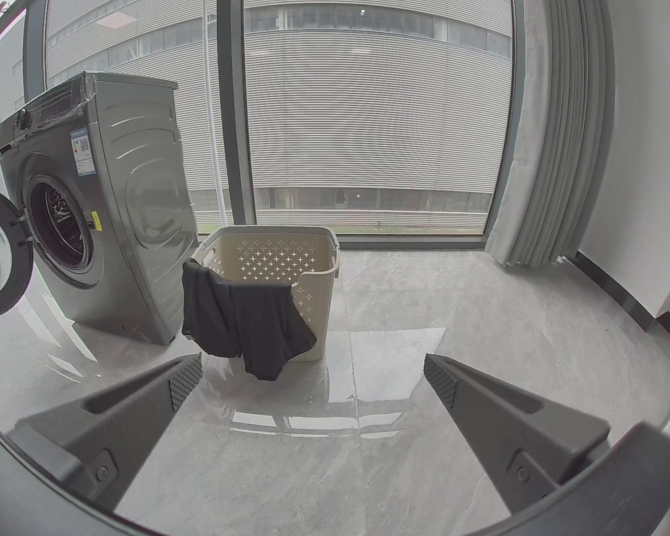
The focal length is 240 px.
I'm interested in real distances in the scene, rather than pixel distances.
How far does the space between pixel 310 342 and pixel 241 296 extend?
22.5 cm

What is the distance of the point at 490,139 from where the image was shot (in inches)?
43.36

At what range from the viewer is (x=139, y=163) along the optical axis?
18.85 inches

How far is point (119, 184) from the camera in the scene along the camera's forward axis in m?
0.419

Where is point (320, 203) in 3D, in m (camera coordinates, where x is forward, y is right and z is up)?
(1.253, -0.074, 0.347)

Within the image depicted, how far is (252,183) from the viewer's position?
1.157 metres

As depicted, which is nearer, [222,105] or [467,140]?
[222,105]

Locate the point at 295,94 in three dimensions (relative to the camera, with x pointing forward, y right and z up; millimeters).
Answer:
(929, -170, 808)

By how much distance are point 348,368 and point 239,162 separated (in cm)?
93.8

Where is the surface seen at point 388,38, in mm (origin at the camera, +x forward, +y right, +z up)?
(801, 285, 1044)

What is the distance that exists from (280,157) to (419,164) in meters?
0.732

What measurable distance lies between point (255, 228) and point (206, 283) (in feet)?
0.883

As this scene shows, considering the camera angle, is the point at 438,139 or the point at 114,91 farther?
the point at 438,139

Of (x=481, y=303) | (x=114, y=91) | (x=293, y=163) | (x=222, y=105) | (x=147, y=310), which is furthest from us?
(x=293, y=163)

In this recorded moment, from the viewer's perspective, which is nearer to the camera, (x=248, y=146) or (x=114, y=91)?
(x=114, y=91)

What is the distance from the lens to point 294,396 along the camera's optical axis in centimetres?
62.7

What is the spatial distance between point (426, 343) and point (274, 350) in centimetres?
52.0

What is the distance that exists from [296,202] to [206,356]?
87.2 centimetres

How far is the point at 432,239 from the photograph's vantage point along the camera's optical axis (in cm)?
137.4

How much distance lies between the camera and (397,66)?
0.883 meters

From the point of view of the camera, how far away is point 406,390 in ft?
2.170

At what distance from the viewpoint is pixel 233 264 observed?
2.502 ft

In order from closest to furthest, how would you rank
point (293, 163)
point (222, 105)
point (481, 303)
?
1. point (222, 105)
2. point (481, 303)
3. point (293, 163)
